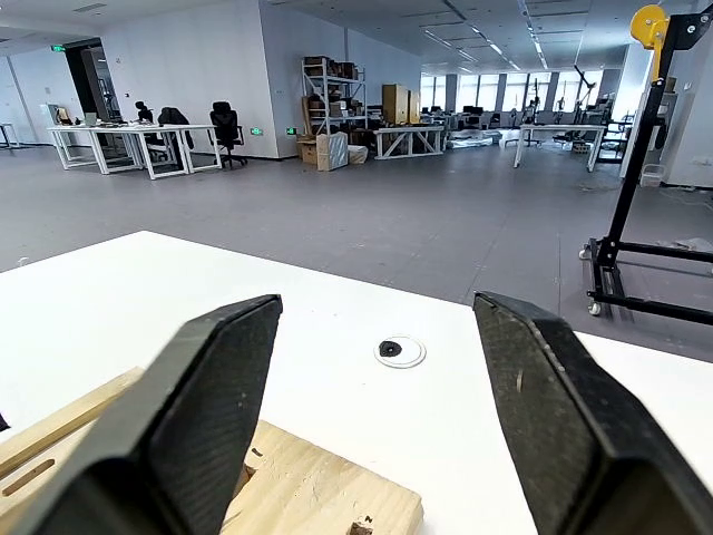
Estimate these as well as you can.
what depth is pixel x=32, y=391 at
Report lengths in metres. Digits only.
Answer:
0.337
Which has the larger distance to the camera, pixel x=216, y=504 or pixel x=489, y=315?
Answer:
pixel x=489, y=315
Distance of pixel x=237, y=369 from the lens? Report lengths in metres. Digits only.
Answer:
0.075
Report the depth value at pixel x=80, y=381. Report lengths in metres. Digits only.
Answer:
0.350
